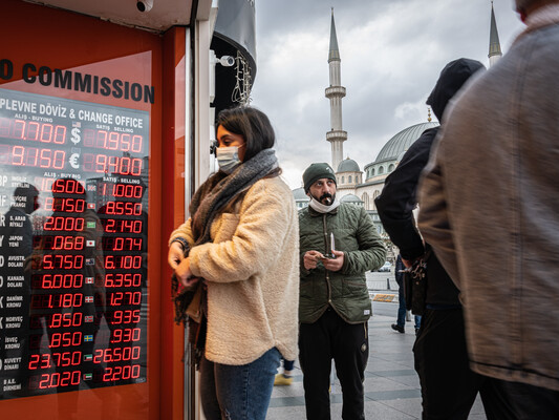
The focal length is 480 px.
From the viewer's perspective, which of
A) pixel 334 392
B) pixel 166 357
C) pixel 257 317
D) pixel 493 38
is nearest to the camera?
pixel 257 317

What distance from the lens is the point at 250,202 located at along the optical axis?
6.79 ft

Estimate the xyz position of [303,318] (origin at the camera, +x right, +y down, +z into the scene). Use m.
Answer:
(0.16, 0.73, 3.22)

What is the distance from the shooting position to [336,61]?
7307cm

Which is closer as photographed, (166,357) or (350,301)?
(350,301)

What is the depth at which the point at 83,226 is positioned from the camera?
3556mm

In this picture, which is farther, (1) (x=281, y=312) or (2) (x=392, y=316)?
(2) (x=392, y=316)

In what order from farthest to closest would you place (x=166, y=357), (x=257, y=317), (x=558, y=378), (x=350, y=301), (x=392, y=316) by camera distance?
(x=392, y=316)
(x=166, y=357)
(x=350, y=301)
(x=257, y=317)
(x=558, y=378)

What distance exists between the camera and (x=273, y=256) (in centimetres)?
200

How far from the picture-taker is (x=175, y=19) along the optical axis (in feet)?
12.9

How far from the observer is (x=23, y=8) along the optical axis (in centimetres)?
352

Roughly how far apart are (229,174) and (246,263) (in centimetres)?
56

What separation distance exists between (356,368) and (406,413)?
1345 mm

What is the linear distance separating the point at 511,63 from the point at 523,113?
0.12 meters

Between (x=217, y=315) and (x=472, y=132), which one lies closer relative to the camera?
(x=472, y=132)

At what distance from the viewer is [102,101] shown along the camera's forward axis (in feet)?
12.5

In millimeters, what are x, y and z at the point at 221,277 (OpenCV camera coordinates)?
(-235, 275, 1951)

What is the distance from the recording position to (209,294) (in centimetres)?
204

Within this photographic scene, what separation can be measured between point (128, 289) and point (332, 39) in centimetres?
8161

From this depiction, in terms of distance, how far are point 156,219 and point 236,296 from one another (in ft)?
6.76

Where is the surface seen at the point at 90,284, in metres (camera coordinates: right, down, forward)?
(-1.40, 0.55, 3.55)

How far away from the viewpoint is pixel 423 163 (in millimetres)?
2291

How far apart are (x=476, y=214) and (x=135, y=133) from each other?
3.42 m
